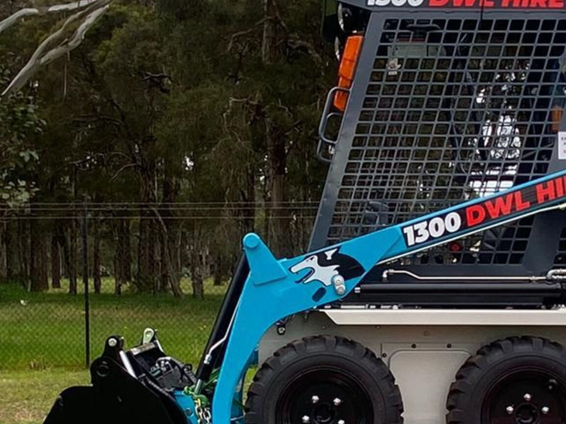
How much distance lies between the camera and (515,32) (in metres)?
5.38

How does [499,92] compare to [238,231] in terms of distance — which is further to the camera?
[238,231]

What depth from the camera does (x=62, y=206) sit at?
16293 mm

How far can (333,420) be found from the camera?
5.00 m

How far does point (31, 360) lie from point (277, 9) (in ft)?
48.7

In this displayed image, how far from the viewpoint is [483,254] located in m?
5.31

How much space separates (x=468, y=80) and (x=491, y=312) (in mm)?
1258

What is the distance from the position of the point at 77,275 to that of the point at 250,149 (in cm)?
583

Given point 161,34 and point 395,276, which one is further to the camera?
point 161,34

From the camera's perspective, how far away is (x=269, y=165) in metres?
29.8

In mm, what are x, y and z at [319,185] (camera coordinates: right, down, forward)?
(1004, -718, 28118)

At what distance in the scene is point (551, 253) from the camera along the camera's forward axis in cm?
526

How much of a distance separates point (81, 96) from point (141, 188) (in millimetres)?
5336

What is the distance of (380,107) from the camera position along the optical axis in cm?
545

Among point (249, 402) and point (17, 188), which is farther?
point (17, 188)

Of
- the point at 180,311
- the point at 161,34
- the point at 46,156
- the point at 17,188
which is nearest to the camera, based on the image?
the point at 17,188

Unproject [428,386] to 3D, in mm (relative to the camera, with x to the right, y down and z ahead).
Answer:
(737, 883, 5152)

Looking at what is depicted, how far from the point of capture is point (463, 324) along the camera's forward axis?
4973 mm

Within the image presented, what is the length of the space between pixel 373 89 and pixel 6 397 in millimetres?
7817

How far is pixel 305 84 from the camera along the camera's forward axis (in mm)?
27313

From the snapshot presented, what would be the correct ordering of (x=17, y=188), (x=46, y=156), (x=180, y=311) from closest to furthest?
(x=17, y=188)
(x=180, y=311)
(x=46, y=156)

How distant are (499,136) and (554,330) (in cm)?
107

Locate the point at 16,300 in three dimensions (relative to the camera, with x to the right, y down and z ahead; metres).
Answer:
(-6.68, 2.25, 26.35)
